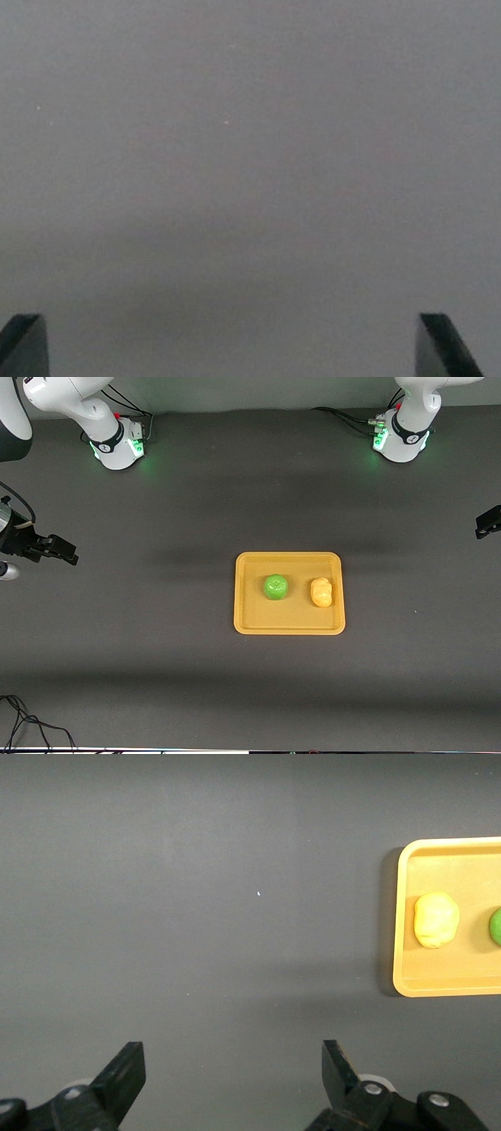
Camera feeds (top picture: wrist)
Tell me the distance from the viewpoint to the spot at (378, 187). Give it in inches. approximately 20.7 inches
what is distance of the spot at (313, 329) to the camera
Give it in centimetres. approximately 56.3 centimetres
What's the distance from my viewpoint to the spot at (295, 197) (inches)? approximately 21.1 inches
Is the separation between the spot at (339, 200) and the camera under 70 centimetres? yep
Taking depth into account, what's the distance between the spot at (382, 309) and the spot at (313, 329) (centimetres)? approximately 6.1 centimetres
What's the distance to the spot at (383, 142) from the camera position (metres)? approximately 0.517 metres
